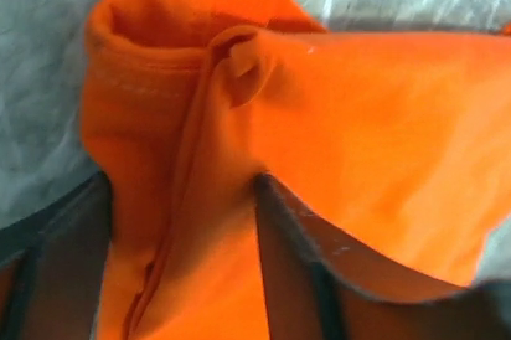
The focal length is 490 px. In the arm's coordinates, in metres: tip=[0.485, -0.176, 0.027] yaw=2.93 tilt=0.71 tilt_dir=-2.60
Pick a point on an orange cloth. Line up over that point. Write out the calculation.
Orange cloth: pixel (411, 137)
Going straight down, the gripper lands at: (182, 182)
Error right in the image ~ 0.079 m
Error up in the image ~ 0.005 m
Image right, in the arm's axes = (cos(yaw), sin(yaw)) = (cos(2.93), sin(2.93)) = (-0.978, 0.210)
Image up, in the arm's axes = (-sin(yaw), cos(yaw)) = (-0.210, -0.978)
Move = error right * image right + error up * image up = 0.079 * (-0.978, 0.210) + 0.005 * (-0.210, -0.978) = (-0.078, 0.012) m
Target = tip + move = (0.485, -0.176) + (-0.078, 0.012) = (0.407, -0.164) m
Distance to move = sqrt((-0.078)**2 + 0.012**2) = 0.079 m
Lined up already (within 0.02 m)? 0.079 >= 0.02, so no
